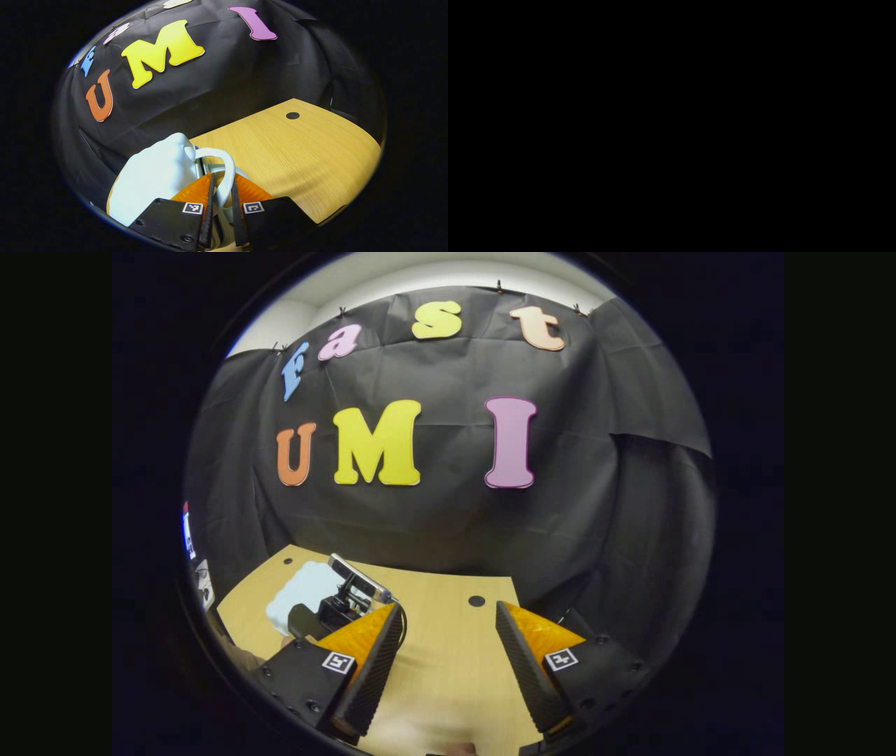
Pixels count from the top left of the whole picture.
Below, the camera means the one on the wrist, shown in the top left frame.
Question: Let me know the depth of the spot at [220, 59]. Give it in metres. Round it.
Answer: 0.34 metres

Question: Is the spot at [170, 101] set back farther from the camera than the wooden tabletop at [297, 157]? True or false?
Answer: true

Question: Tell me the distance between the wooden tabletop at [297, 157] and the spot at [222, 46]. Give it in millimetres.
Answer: 479 millimetres

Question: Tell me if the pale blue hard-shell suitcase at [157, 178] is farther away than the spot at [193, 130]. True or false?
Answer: false

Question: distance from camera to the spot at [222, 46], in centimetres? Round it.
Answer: 32 centimetres

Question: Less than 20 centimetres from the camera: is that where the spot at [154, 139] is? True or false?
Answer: false

